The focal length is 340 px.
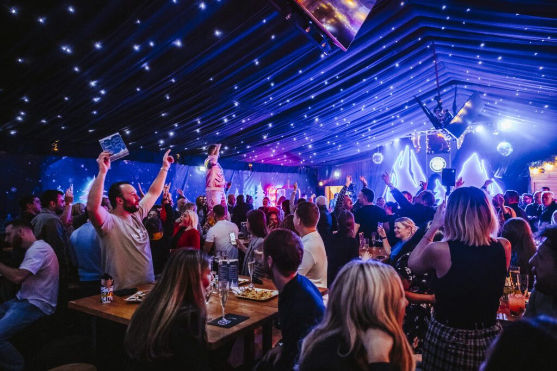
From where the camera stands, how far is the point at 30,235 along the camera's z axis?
324cm

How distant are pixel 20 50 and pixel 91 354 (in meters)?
3.17

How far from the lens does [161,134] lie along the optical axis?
24.2 feet

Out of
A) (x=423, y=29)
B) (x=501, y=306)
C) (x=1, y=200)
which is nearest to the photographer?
(x=501, y=306)

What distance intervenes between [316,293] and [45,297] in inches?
105

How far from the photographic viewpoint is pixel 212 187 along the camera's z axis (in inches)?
261

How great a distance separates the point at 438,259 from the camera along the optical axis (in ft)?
5.98

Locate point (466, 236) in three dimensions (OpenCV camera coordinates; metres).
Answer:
(0.99, 0.27, 1.81)

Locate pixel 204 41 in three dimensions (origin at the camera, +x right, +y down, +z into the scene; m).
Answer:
(-0.88, -1.71, 4.09)

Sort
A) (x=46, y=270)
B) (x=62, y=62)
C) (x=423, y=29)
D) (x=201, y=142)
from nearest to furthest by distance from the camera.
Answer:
(x=46, y=270), (x=62, y=62), (x=423, y=29), (x=201, y=142)

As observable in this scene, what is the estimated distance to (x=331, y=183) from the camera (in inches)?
577

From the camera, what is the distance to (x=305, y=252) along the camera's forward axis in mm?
2727

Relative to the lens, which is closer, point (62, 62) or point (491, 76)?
point (62, 62)

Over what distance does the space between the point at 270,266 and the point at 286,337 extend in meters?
0.40

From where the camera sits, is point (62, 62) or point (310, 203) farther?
point (62, 62)

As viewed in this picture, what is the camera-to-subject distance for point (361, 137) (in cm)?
1110

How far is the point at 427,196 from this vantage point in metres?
5.21

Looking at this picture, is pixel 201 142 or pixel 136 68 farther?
pixel 201 142

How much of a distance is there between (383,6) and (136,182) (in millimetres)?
6821

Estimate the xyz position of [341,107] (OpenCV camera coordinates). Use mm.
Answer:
(1421, -1759, 7785)

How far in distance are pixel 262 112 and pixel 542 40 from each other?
4539 millimetres

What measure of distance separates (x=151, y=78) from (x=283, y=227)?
2.79 meters

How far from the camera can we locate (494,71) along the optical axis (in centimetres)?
628
